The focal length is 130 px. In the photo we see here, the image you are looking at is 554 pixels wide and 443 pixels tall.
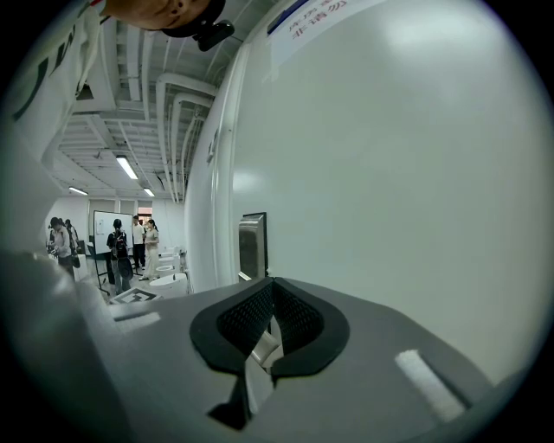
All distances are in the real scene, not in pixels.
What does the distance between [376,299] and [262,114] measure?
28.1 cm

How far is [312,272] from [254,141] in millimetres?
217

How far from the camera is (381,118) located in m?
0.067

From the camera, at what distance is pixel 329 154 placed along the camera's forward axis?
0.104 m

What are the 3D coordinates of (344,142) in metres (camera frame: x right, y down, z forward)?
(0.054, -0.064, 0.093)

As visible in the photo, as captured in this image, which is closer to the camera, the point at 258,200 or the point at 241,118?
the point at 258,200

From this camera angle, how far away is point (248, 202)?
21.7cm

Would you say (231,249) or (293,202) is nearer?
(293,202)

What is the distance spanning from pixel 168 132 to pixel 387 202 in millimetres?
1764

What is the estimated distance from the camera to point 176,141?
111.7 cm

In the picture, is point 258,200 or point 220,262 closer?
point 258,200

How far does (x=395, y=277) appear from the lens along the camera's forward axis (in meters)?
0.066

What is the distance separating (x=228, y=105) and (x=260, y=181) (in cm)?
34.3

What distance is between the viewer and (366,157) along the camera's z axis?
81 mm

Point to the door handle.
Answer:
(269, 344)

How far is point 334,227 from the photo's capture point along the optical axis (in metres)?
0.104

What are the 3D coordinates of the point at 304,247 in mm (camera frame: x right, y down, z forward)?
(26, 28, 129)

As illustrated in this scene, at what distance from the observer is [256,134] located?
0.202 m
